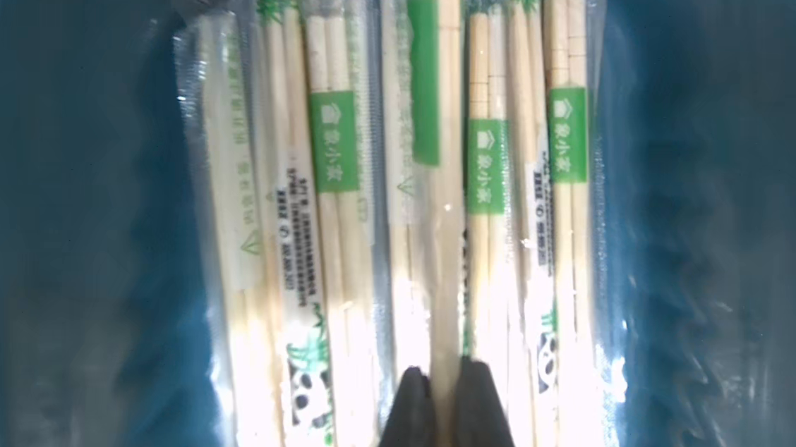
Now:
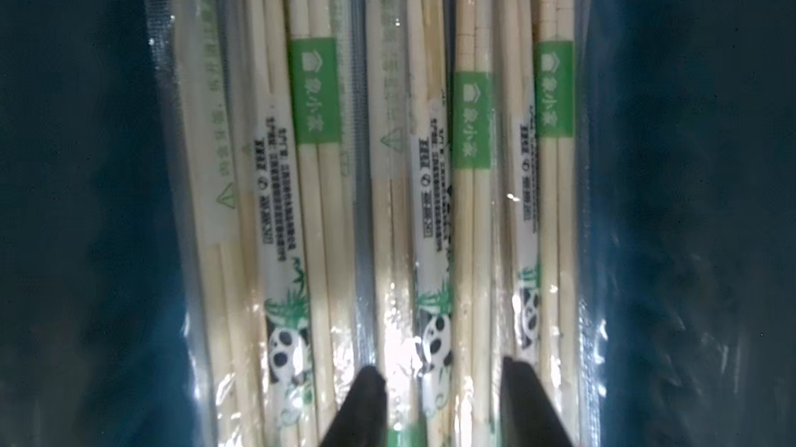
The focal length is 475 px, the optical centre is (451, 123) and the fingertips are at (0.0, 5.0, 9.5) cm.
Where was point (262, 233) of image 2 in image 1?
[284, 279]
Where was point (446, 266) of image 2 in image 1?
[462, 310]
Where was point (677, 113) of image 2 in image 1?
[692, 157]
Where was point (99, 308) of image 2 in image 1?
[134, 354]
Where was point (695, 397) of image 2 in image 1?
out of view
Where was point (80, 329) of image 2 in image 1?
[116, 371]
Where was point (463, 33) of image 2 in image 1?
[476, 82]
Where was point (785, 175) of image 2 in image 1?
out of view
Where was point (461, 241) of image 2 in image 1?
[477, 285]
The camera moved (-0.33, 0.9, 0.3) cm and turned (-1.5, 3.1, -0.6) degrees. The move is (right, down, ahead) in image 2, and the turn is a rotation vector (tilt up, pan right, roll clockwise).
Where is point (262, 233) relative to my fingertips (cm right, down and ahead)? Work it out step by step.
Match in image 1: (284, 279)
Lens distortion: small, but non-square pixels can throw off triangulation
Estimated depth ≈ 12.1 cm
Right of the camera ≈ -4.8 cm
Down from the camera ≈ 2.6 cm
From the fingertips = (right, down, depth) - fingertips = (-4.8, 2.6, 12.1) - (0.0, 5.0, 9.5) = (-4.8, -2.4, 2.6) cm
If I closed now, would that point be between the fingertips? no
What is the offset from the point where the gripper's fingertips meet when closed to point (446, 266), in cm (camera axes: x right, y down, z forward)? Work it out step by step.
Match in image 1: (462, 310)
Lens distortion: small
With the camera's turn undone = (462, 310) rotated by (1.5, -3.1, 0.6) degrees = (434, 296)
Parallax in y = 296 - 266 = 30 px
Pixels from centre = 296 - 123 = 173 px
Depth = (focal length * move down - pixels from centre * move ahead) / parallax = (475 * 0.9 - 173 * 0.3) / 30 = (427.5 - 51.9) / 30 = 375.6 / 30 = 12.5 cm
Right of the camera ≈ -0.1 cm
Down from the camera ≈ 3.5 cm
From the fingertips = (right, down, depth) - fingertips = (-0.1, 3.5, 12.5) - (0.0, 5.0, 9.5) = (-0.1, -1.5, 3.0) cm
If I closed now, would that point be between the fingertips? no
